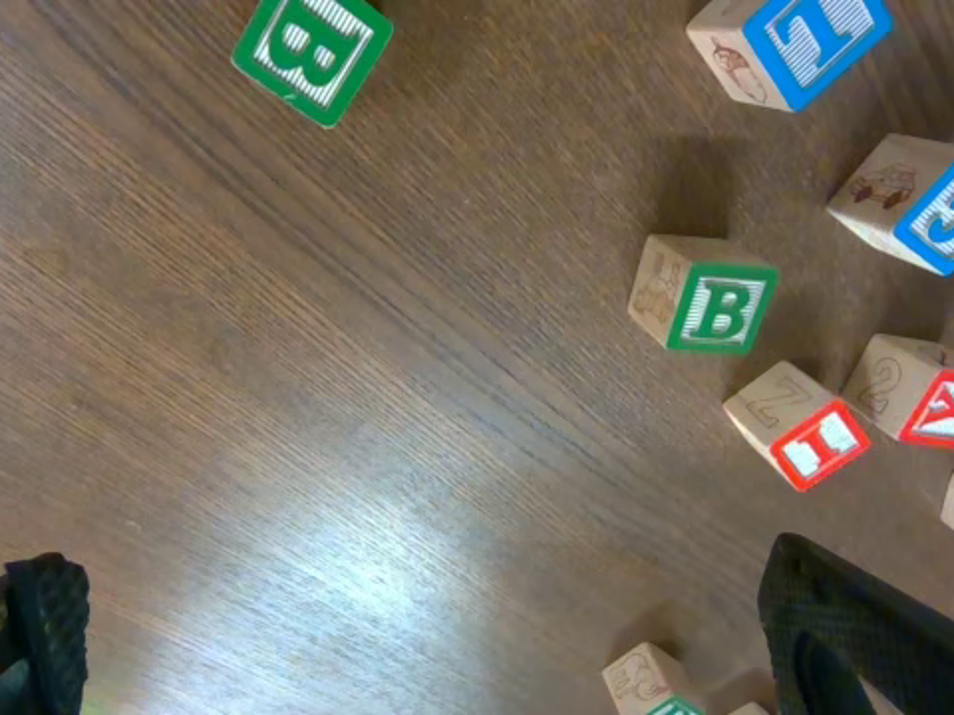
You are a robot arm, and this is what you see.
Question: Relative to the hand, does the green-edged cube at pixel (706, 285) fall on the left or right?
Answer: Right.

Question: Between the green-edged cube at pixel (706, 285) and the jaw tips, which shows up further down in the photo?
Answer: The jaw tips.

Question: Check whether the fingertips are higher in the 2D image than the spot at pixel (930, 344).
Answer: No.

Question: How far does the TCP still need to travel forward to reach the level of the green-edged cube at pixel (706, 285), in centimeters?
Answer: 11.6 cm.

